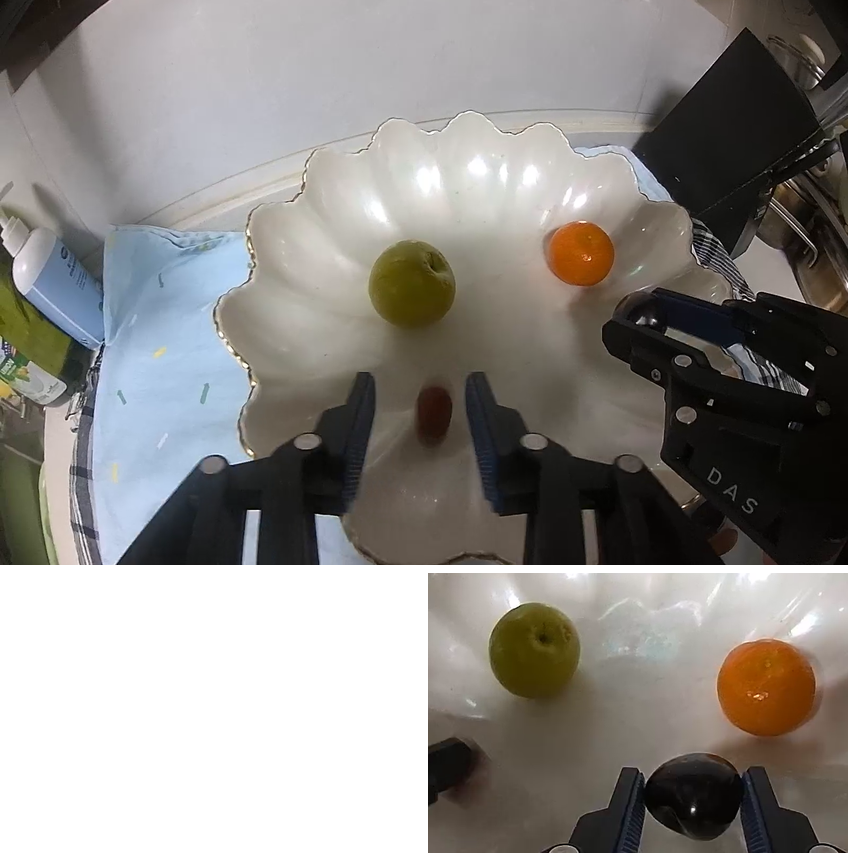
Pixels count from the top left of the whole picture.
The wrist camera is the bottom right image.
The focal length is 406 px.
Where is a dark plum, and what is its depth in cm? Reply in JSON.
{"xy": [694, 794], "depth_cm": 10.8}
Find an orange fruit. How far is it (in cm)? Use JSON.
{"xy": [766, 688], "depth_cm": 16.9}
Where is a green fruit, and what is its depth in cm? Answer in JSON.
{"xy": [533, 649], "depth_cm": 17.9}
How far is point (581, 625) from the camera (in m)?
0.24
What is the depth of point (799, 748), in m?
0.18
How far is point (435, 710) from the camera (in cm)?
19.1
